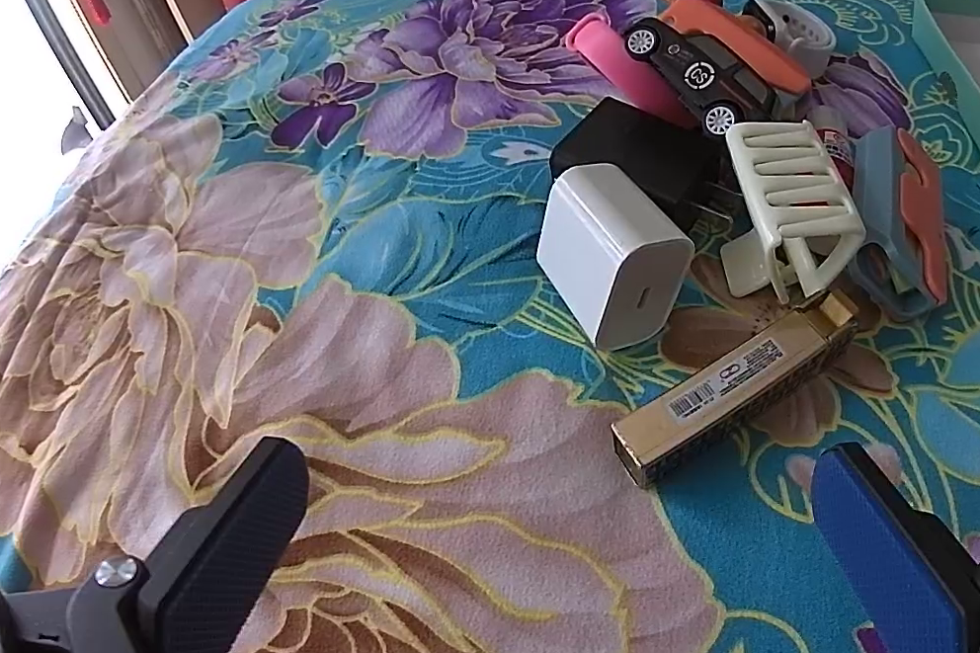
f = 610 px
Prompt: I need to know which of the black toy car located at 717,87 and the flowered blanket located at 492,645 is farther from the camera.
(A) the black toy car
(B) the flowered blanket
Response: (A)

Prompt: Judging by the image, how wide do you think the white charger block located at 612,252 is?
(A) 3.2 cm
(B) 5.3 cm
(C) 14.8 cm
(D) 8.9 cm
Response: (B)

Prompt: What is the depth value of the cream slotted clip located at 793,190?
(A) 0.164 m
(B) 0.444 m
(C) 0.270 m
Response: (A)

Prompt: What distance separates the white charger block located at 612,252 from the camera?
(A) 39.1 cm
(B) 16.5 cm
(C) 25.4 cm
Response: (B)

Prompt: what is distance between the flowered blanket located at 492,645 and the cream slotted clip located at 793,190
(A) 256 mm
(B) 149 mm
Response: (B)

